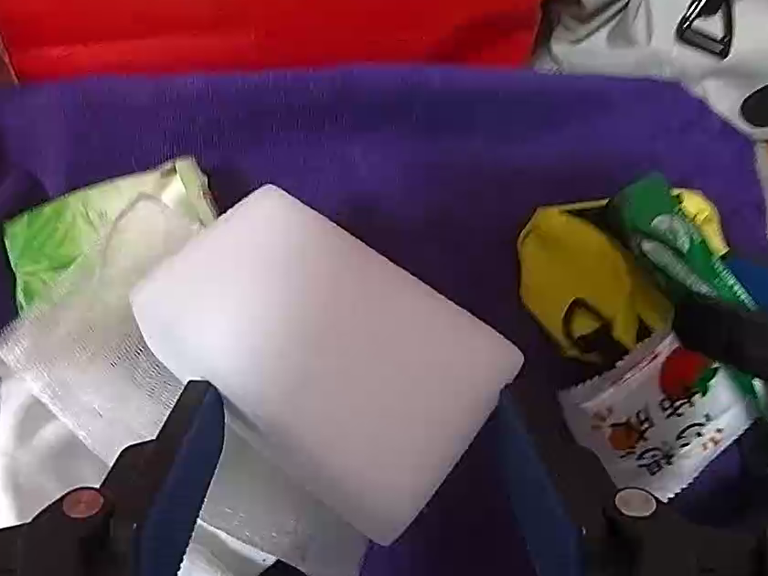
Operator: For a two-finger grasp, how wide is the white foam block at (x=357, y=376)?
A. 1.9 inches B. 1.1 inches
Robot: A.
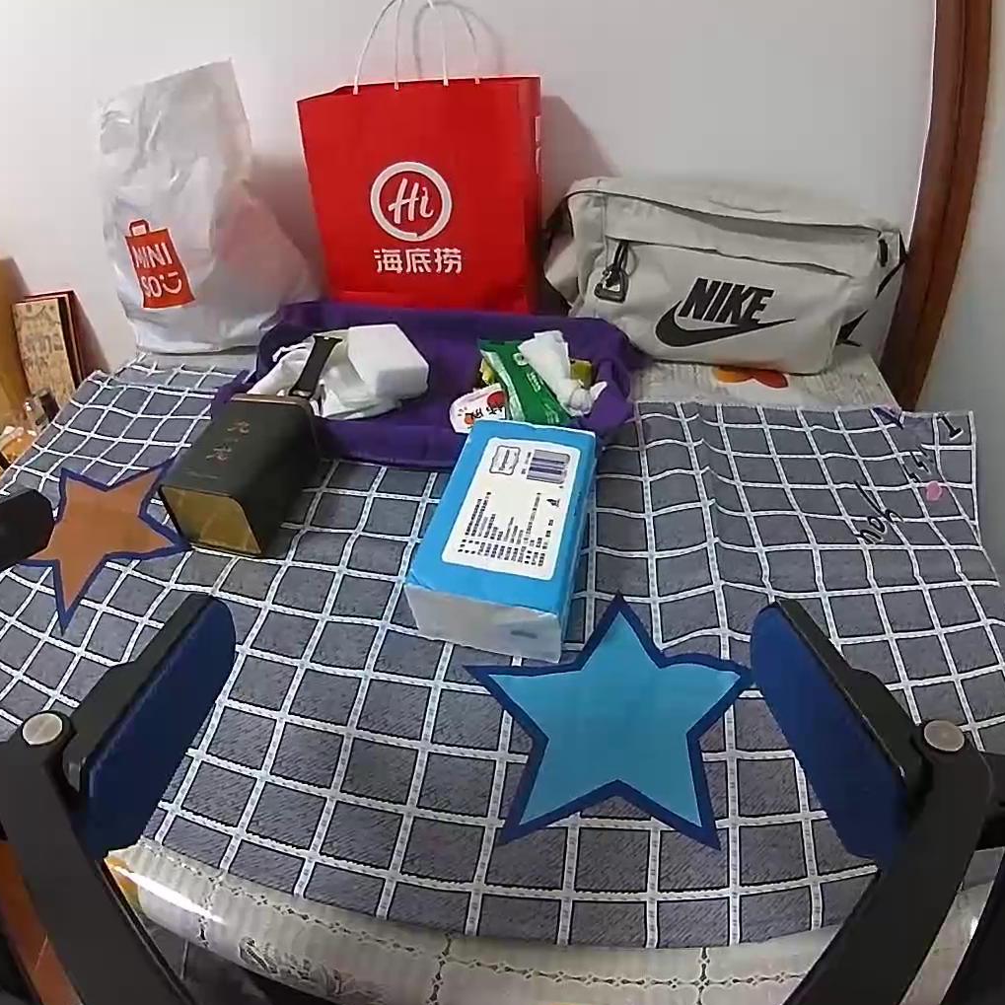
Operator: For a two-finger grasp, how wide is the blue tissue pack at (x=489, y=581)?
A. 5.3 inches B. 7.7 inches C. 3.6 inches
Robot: C.
